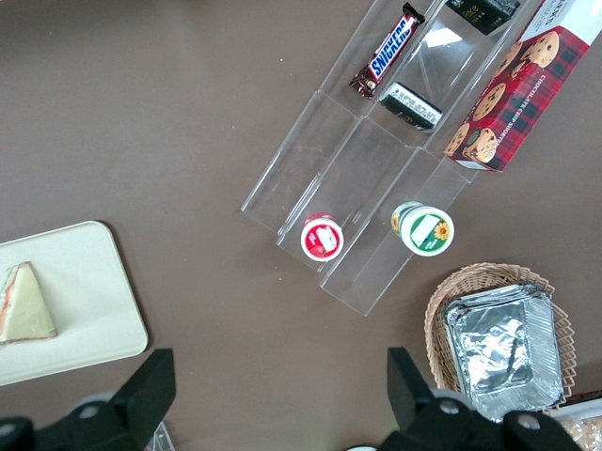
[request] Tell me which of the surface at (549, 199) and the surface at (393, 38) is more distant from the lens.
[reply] the surface at (549, 199)
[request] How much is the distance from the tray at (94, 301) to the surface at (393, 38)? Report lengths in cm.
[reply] 63.2 cm
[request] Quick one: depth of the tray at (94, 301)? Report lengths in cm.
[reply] 65.4 cm
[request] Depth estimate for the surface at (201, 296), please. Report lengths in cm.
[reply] 64.8 cm
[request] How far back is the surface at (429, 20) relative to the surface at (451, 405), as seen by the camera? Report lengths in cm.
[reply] 39.0 cm
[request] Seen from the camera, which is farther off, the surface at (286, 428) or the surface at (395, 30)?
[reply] the surface at (286, 428)
